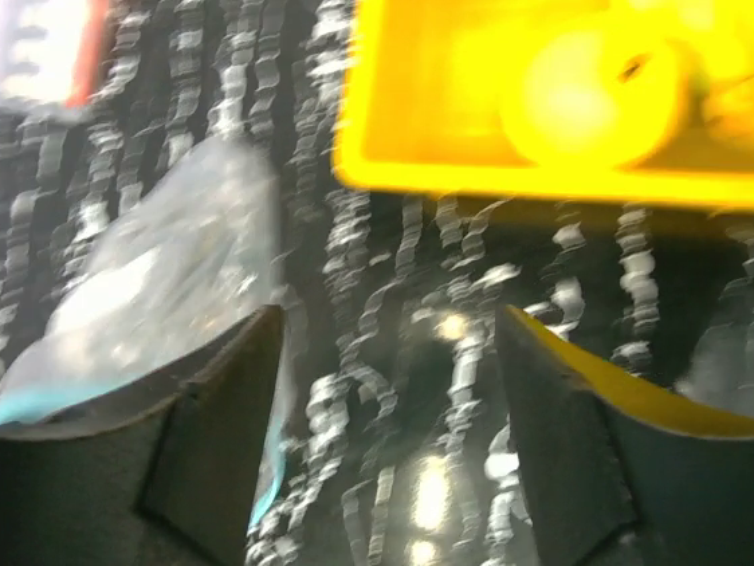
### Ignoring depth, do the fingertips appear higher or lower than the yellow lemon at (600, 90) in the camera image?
In the camera image, the fingertips appear lower than the yellow lemon at (600, 90).

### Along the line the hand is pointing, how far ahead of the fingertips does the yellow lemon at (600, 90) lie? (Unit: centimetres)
Approximately 12.2 centimetres.

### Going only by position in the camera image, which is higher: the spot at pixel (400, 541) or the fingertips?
The fingertips are higher in the camera image.

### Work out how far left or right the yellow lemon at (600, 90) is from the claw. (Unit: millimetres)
I'd say 94 millimetres to the right.

